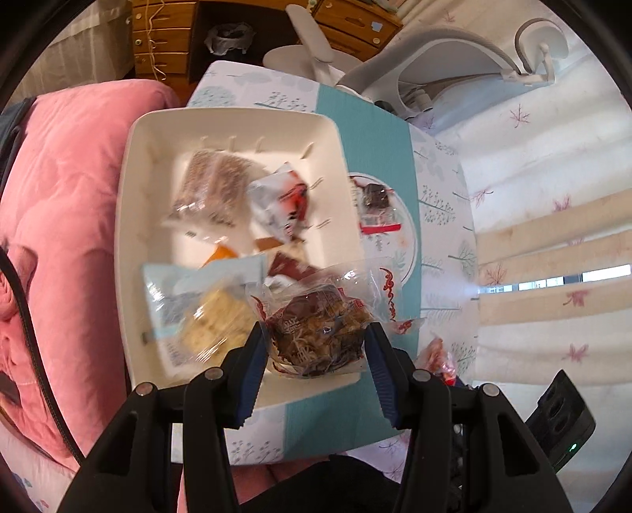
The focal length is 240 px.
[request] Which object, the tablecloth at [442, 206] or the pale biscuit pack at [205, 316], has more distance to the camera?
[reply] the tablecloth
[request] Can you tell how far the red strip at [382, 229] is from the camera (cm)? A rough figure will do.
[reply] 39 cm
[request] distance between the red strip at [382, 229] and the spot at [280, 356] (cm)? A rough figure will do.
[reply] 32 cm
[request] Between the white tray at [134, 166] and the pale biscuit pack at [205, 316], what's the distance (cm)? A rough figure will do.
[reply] 18 cm
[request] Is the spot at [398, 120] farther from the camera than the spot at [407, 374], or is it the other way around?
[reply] the spot at [398, 120]
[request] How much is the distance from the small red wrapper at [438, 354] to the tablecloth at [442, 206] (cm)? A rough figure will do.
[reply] 42 cm
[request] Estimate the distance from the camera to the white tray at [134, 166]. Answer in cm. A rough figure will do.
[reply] 19 cm
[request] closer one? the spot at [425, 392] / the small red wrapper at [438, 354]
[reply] the spot at [425, 392]
